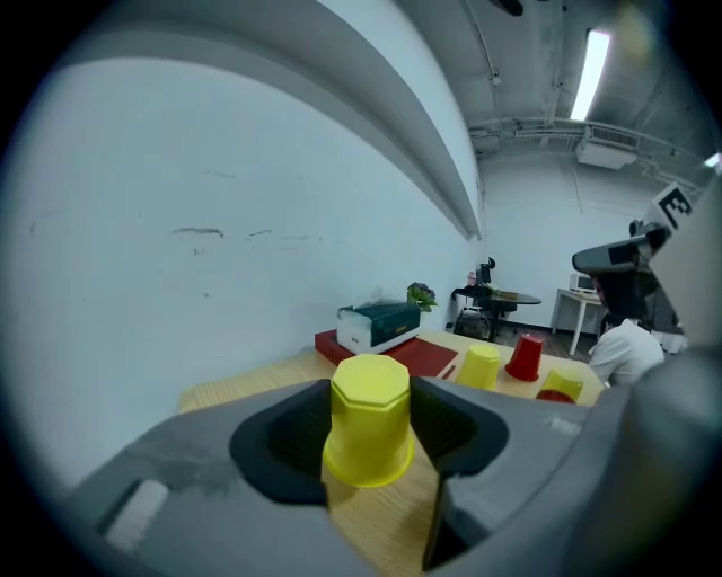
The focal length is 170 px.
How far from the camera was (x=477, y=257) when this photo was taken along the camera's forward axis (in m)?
2.645

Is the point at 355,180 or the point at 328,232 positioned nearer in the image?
the point at 328,232

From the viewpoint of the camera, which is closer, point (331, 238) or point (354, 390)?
point (354, 390)

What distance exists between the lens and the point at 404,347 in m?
0.315

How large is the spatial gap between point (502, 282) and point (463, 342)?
2.940m

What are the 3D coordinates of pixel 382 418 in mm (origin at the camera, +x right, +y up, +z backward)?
(9, -63, -74)

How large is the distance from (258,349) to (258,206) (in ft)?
0.867

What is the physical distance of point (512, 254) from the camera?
2290 mm

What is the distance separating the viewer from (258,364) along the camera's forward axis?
0.282m

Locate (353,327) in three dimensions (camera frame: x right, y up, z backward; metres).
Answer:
(-0.020, -0.055, -0.276)

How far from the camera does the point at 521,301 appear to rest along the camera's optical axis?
101.5 centimetres

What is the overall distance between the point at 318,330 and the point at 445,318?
128.5cm

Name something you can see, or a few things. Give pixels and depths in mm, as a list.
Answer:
- upturned yellow plastic cup (367, 420): 75 mm

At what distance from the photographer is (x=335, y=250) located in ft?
1.329

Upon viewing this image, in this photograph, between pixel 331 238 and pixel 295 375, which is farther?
pixel 331 238

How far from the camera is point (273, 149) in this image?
0.809ft

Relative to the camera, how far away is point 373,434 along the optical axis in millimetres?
75

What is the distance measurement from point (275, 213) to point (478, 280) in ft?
10.024
